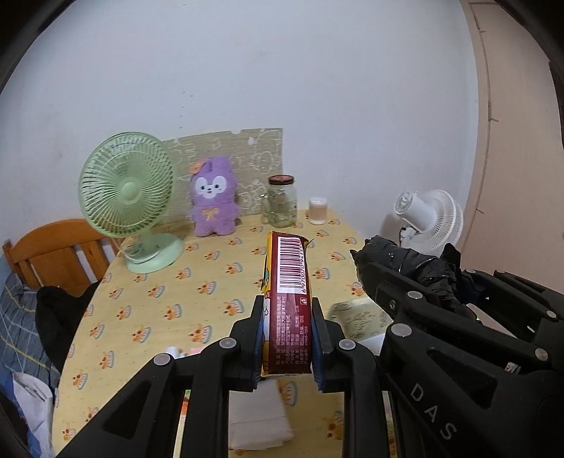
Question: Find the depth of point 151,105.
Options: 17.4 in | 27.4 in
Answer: 17.4 in

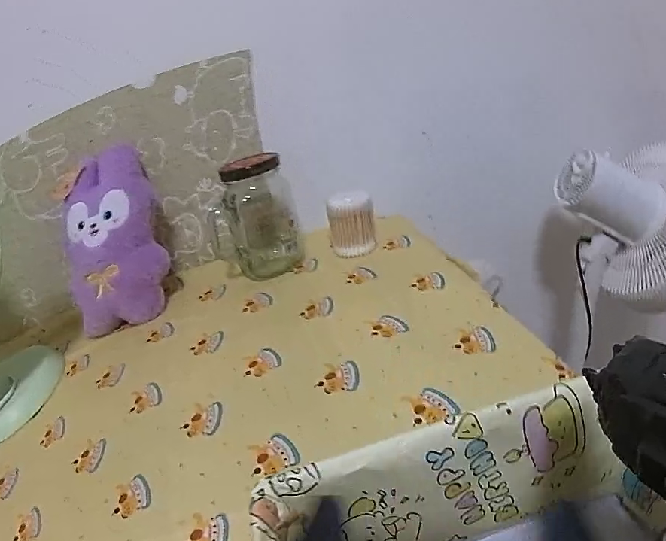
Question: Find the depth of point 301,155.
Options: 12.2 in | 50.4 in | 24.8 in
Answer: 24.8 in

